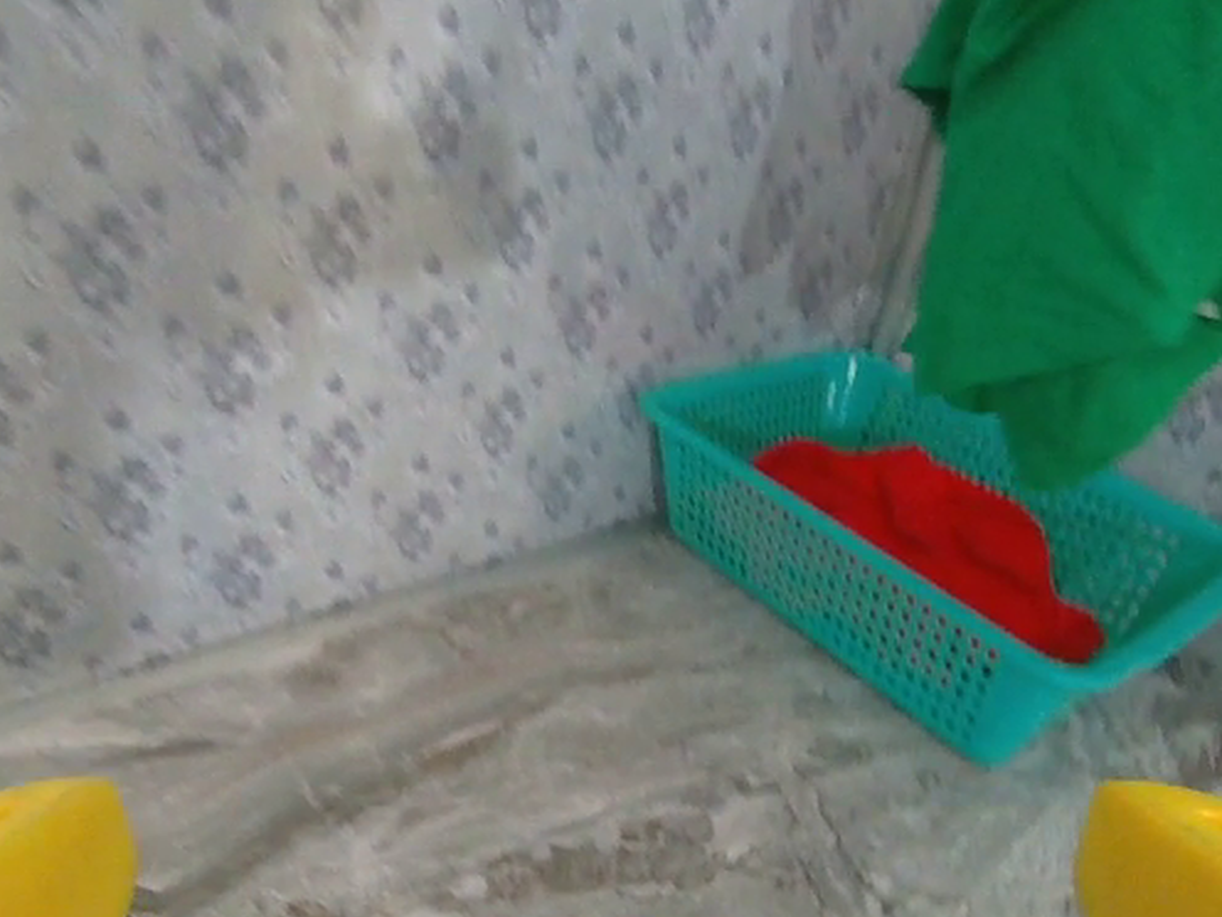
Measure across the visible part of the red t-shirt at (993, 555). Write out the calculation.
True span: about 24.6 cm
Edges: (815, 442), (1100, 623)
Span in the image = sqrt((1100 - 815)^2 + (623 - 442)^2) = 338 px
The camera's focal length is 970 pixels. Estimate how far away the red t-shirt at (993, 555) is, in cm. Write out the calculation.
Depth = focal length * true span / span in the image = 970 * 24.6 / 338 = 70.6 cm
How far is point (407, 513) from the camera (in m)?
0.62
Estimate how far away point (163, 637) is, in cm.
55.3
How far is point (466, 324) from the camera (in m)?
0.58
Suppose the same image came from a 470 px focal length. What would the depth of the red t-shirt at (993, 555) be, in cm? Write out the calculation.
Depth = focal length * true span / span in the image = 470 * 24.6 / 338 = 34.2 cm
